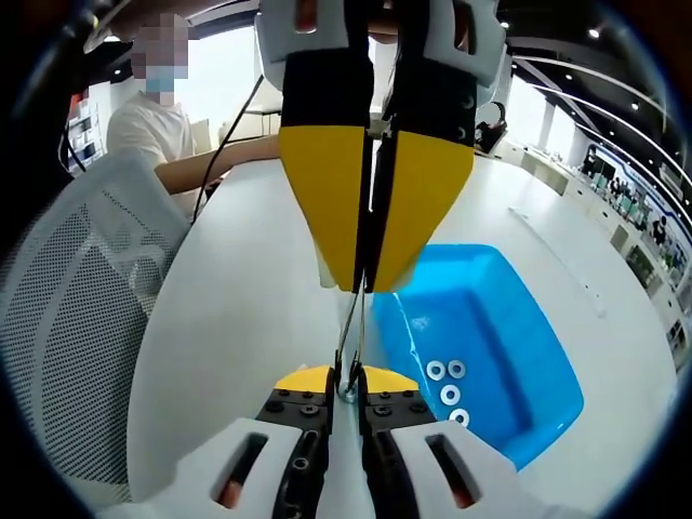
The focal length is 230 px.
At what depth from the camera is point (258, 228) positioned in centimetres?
26.7

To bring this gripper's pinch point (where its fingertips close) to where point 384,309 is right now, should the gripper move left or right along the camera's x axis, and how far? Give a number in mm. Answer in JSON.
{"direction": "right", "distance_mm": 21}

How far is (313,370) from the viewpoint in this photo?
9.8 cm

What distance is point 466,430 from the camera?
0.050 m

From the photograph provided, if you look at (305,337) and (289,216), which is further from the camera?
(289,216)

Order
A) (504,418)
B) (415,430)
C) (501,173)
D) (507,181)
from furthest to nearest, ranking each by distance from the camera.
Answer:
1. (501,173)
2. (507,181)
3. (504,418)
4. (415,430)

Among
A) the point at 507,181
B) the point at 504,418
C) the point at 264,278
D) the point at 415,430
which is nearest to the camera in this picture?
the point at 415,430

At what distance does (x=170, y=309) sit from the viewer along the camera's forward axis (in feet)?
0.546

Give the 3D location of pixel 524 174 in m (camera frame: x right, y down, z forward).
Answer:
(0.760, -0.387, 0.709)

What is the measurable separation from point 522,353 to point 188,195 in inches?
33.65

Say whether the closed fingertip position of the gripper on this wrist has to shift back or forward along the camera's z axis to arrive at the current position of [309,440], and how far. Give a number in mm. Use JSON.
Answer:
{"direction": "back", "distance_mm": 72}

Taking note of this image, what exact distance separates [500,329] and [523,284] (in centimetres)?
4.6

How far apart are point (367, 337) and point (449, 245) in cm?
9.7

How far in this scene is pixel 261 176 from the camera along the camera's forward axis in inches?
15.57

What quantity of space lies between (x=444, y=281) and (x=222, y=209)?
0.315 metres

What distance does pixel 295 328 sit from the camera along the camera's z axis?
6.71 inches

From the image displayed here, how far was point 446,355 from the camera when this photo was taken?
0.156m

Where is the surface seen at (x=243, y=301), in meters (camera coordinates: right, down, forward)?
(-0.092, 0.032, 0.185)

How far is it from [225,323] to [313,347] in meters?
0.077

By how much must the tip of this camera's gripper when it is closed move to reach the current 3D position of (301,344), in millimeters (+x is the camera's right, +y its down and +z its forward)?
(-39, -2, 35)

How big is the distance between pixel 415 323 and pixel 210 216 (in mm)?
303

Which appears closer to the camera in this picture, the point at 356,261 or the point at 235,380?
the point at 356,261

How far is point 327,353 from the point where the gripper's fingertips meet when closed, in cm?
3.7

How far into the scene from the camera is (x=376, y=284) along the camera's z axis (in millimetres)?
68

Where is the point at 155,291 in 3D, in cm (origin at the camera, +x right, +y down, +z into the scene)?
(-22.9, 3.2, 19.8)

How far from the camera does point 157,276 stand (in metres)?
0.206

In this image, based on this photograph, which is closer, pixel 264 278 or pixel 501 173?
pixel 264 278
